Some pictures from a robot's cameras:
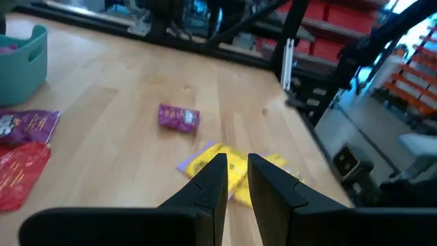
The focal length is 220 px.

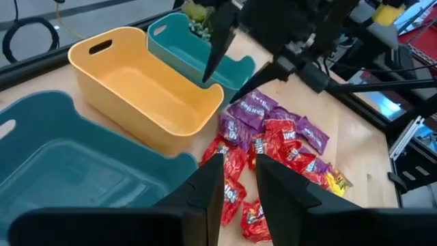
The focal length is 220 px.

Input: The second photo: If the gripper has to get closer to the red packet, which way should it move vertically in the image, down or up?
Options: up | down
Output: down
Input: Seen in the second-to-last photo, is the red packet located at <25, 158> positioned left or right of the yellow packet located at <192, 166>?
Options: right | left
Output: left
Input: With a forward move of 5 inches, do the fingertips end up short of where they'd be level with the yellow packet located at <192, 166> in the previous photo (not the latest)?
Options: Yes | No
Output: Yes
